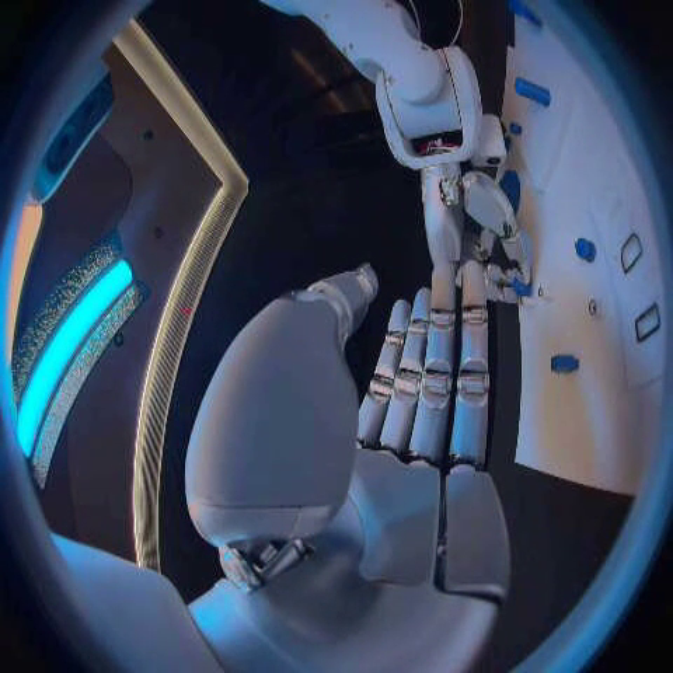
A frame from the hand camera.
Operator: Find the distance between pixel (178, 282) and the camera.
Robot: 1.14 metres
Operator: Find the distance between pixel (206, 264) and the camera.
Robot: 1.33 metres
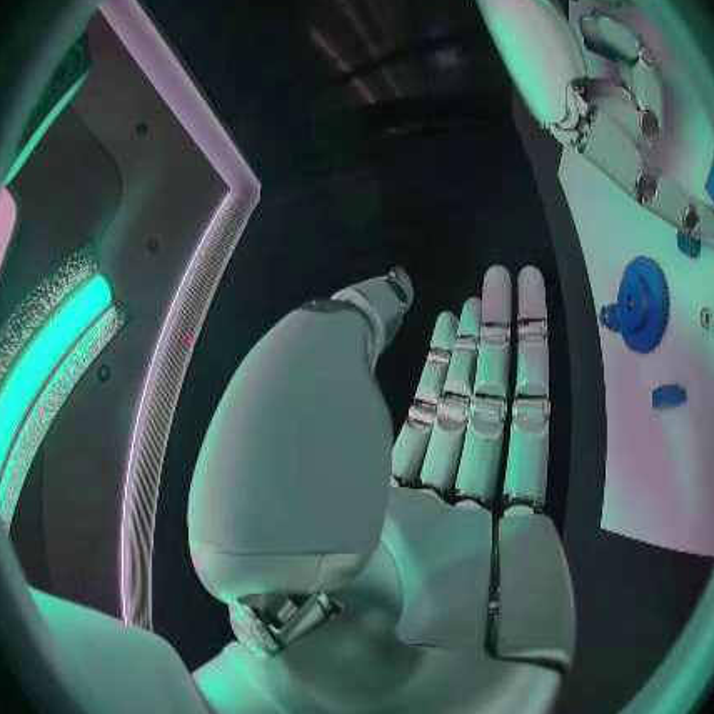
Operator: Find the distance between pixel (174, 342) and the camera.
Robot: 1.19 metres
Operator: Find the distance between pixel (199, 326) and the camera.
Robot: 1.33 metres
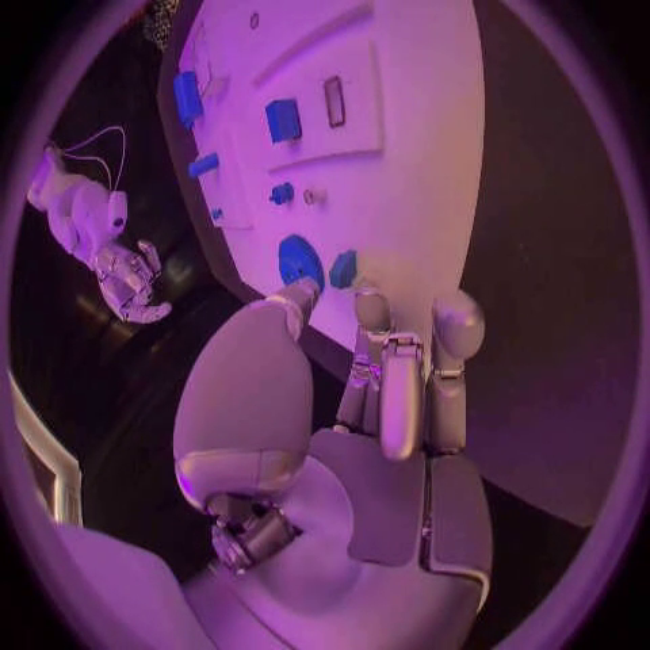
Operator: Find the distance between pixel (463, 239) and the camera.
Robot: 0.08 metres
Operator: Find the distance between pixel (366, 232) and the camera.
Robot: 0.13 metres
